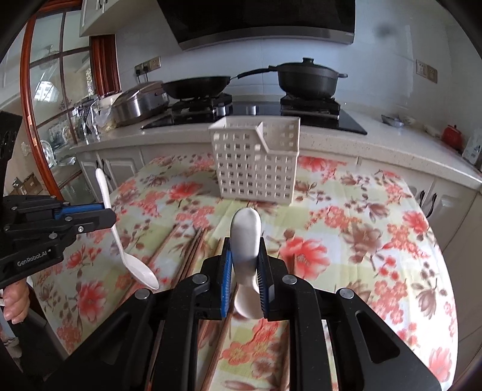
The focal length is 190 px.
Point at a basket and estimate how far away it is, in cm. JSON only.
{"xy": [256, 149], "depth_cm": 29.1}
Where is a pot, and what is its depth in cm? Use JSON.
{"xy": [148, 99], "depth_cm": 81.2}
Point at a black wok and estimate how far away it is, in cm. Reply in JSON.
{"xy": [307, 80], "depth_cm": 48.9}
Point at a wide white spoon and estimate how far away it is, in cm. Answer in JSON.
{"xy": [141, 272], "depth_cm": 18.6}
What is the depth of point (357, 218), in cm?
29.7
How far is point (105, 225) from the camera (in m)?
0.134
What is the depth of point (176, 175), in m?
0.478
